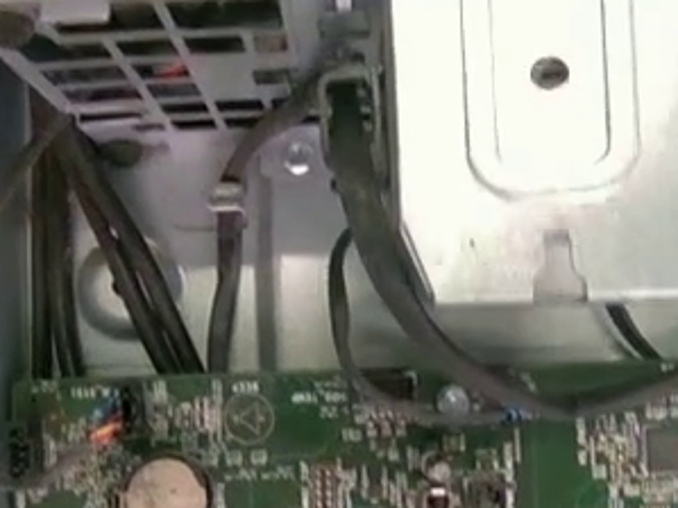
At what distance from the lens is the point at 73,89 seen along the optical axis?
0.197m

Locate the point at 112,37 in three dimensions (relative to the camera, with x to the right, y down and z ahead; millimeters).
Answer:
(-42, -40, 169)

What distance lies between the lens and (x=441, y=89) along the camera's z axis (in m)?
0.145

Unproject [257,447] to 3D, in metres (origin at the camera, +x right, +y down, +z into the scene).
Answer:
(-0.020, 0.048, 0.218)

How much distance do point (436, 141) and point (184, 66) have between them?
0.068 m

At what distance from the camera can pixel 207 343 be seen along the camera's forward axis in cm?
23.6

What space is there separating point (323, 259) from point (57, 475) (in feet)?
0.282

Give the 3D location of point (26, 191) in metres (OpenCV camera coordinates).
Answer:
(-0.083, -0.016, 0.240)

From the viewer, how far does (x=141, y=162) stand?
0.804 feet

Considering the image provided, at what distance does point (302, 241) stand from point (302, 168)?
0.019 meters

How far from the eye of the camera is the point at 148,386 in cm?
22.1

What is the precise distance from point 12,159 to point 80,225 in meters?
0.026

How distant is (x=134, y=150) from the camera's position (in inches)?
9.56

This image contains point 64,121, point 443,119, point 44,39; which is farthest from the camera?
point 64,121

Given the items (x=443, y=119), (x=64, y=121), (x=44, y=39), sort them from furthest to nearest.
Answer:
(x=64, y=121) → (x=44, y=39) → (x=443, y=119)

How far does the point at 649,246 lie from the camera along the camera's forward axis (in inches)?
5.57

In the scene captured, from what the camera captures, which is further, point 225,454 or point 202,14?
point 225,454

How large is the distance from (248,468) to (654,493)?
0.099 metres

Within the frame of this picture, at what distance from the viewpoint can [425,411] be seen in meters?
0.219

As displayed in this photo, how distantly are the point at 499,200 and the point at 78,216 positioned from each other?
0.138 m

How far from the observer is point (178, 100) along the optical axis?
210 mm

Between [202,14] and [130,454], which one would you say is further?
[130,454]

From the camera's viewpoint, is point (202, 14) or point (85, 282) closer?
point (202, 14)
